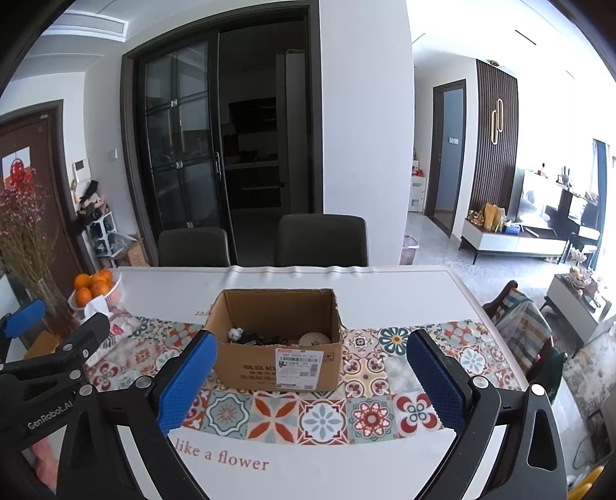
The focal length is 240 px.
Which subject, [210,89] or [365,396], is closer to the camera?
[365,396]

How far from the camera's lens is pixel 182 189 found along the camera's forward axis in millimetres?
1632

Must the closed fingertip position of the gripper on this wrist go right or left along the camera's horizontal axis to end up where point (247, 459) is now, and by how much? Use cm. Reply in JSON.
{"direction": "left", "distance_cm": 11.1}

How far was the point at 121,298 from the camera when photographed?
25.83 inches

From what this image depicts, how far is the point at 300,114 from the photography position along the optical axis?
1419 millimetres

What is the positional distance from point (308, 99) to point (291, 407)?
1.640 m

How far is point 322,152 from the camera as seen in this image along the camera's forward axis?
4.525 feet

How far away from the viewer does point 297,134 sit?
1.504m

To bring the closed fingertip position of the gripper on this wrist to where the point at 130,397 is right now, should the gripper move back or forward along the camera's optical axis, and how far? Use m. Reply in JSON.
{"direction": "back", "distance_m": 0.073}

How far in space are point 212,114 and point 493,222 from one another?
280.6cm

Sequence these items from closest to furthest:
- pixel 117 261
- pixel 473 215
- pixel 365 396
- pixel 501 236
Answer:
1. pixel 365 396
2. pixel 117 261
3. pixel 501 236
4. pixel 473 215

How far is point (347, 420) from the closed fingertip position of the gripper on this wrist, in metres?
0.352

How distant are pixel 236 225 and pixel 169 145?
175.2 centimetres

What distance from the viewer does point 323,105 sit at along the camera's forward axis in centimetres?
121.5

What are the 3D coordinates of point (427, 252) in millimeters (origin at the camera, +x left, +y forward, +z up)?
(-1319, 2459, 138)

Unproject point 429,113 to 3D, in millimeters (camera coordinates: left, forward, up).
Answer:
(-1817, 2756, 2328)

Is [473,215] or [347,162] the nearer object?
[347,162]

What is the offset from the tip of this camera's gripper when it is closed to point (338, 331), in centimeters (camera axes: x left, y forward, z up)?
(-4.4, 25.6, -7.4)

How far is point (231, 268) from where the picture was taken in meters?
0.836

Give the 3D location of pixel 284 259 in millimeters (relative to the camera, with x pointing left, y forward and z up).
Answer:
(113, 992, 22)

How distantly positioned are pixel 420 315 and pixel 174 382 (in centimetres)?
64.6

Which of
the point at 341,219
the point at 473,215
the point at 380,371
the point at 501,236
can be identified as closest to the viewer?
the point at 380,371

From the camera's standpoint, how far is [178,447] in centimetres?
29.3

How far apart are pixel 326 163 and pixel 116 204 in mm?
1837

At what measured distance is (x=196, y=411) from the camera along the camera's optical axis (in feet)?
1.212

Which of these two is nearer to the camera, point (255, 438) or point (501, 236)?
point (255, 438)

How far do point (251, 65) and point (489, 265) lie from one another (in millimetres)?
4109
